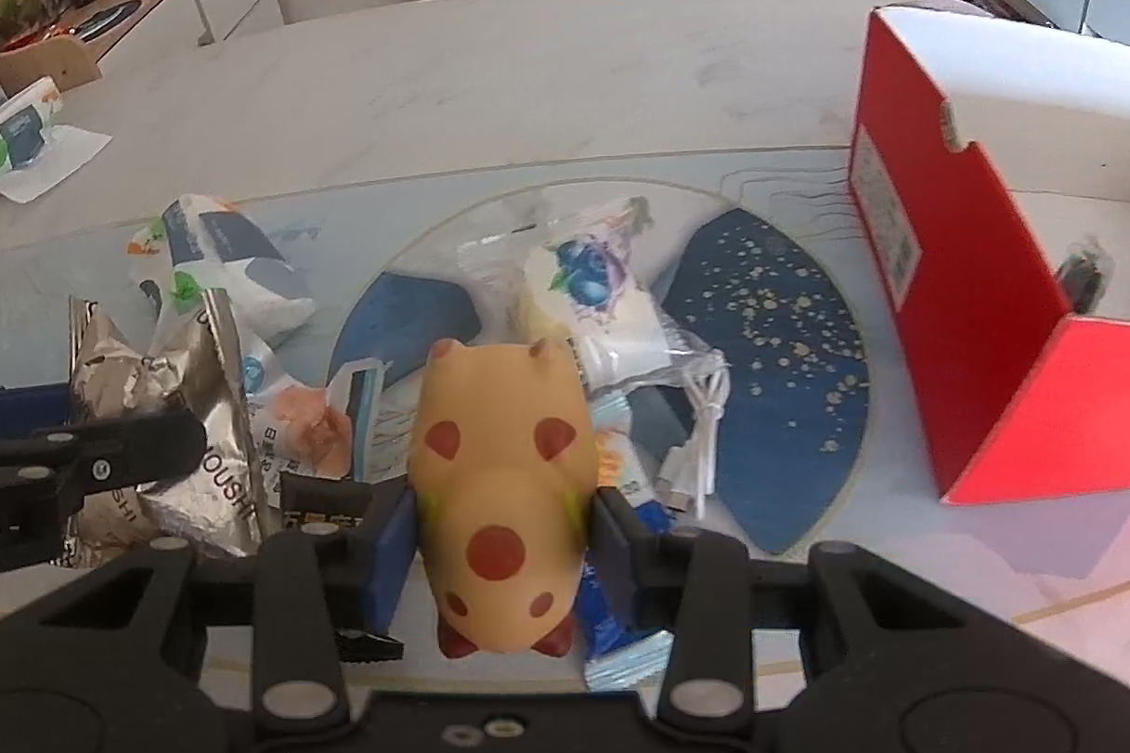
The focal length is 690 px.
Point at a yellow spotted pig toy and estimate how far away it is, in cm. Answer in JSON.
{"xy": [498, 447], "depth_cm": 14.1}
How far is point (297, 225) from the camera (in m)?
0.40
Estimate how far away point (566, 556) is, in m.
0.13
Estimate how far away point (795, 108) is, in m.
0.41
